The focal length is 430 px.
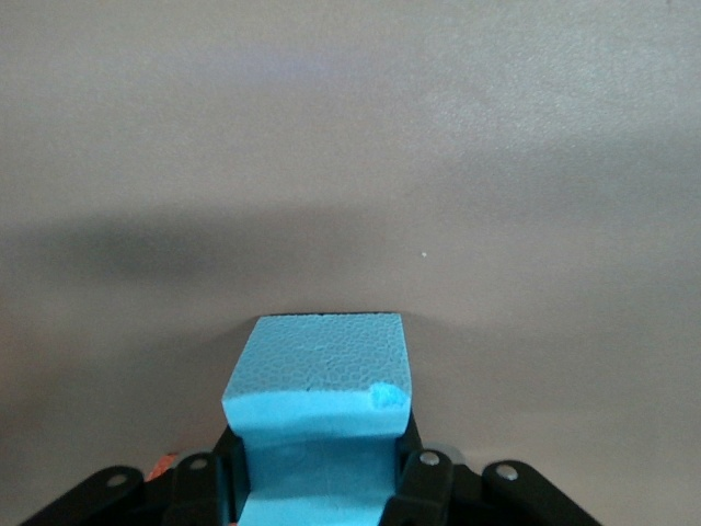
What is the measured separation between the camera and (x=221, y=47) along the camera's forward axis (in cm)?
16.2

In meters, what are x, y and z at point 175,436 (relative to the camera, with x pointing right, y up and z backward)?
(-0.085, -0.083, -0.202)

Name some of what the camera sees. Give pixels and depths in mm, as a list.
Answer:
- light blue block (320, 377): 127 mm

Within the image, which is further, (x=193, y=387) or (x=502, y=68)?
(x=193, y=387)

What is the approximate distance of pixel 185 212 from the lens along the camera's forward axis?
17.7 centimetres

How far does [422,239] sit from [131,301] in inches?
5.11

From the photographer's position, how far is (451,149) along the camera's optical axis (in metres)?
0.168

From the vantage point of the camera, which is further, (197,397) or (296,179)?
(197,397)

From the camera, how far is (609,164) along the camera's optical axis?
0.167m

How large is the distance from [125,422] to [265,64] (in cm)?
17.5

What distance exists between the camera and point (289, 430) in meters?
0.122

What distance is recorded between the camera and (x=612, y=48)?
15.7 centimetres

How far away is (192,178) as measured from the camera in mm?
173

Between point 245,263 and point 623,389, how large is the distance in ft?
0.581

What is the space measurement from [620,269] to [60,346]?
0.819 ft

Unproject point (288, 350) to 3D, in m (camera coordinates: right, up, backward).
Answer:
(-0.022, -0.029, -0.144)

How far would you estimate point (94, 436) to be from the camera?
0.204 meters
